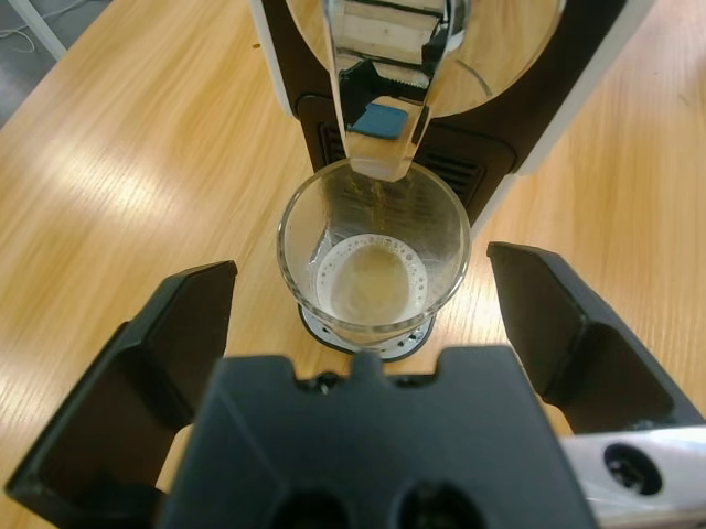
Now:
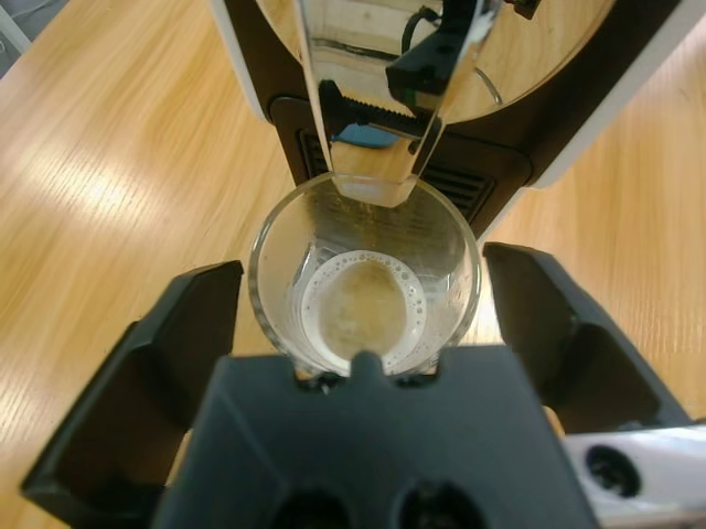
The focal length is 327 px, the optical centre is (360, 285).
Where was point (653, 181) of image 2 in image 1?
[649, 180]
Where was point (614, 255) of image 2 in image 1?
[608, 249]
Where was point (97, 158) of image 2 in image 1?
[132, 152]
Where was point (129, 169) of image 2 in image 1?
[161, 164]
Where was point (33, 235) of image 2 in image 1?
[74, 220]
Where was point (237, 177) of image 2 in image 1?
[259, 172]
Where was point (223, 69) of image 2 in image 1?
[247, 73]
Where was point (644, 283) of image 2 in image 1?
[636, 276]
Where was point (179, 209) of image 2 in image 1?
[206, 200]
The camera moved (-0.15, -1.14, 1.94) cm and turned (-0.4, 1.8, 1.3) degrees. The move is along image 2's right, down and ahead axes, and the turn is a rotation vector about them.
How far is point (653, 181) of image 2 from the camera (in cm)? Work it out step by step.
In image 1: (649, 180)
Lens distortion: small
Without the rotation = (649, 180) rotated by (0.4, -1.8, -1.3) degrees = (629, 174)
Parallax in x = 629 - 653 = -24 px
Pixels from centre = 629 - 360 = 269 px
Depth = (focal length * move right - pixels from centre * move ahead) / parallax = (327 * (-0.15) - 269 * 1.94) / (-24) = (-49.05 - 521.86) / (-24) = -570.91 / (-24) = 23.8 cm
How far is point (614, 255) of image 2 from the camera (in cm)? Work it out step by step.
In image 1: (608, 249)
Lens distortion: small
Without the rotation = (608, 249) rotated by (0.4, -1.8, -1.3) degrees = (592, 242)
Parallax in x = 592 - 614 = -22 px
Pixels from centre = 592 - 360 = 232 px
Depth = (focal length * move right - pixels from centre * move ahead) / parallax = (327 * (-0.15) - 232 * 1.94) / (-22) = (-49.05 - 450.08) / (-22) = -499.13 / (-22) = 22.7 cm
